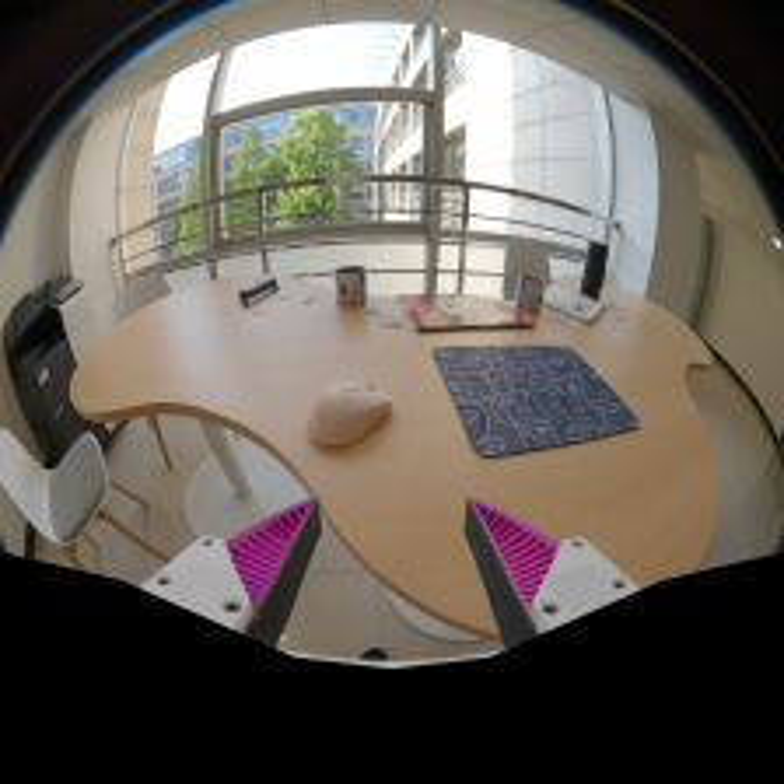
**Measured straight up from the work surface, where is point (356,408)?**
1.1 inches.

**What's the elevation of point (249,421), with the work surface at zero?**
0.0 inches.

